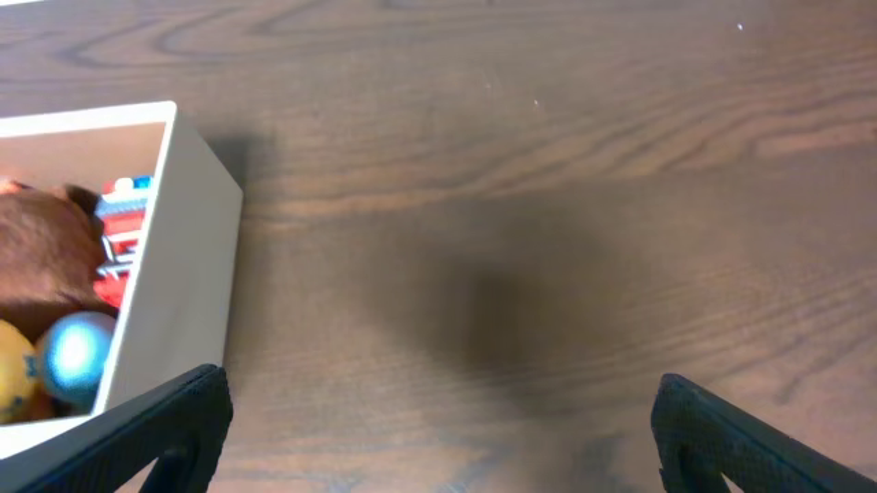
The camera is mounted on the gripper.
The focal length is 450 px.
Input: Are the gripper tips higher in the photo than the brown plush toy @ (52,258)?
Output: no
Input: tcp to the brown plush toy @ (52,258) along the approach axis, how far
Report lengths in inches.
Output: 6.5
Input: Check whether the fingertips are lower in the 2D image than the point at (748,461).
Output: no
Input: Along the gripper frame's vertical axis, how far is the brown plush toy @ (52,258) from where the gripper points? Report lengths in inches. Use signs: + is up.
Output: -1.8
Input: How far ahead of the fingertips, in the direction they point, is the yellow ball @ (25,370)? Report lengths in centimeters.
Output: 11.1
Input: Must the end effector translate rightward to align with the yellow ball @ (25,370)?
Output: no
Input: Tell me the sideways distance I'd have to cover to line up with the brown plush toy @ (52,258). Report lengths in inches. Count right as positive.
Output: -9.1
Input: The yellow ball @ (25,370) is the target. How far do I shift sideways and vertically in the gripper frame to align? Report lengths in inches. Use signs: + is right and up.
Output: [-8.5, -3.4]
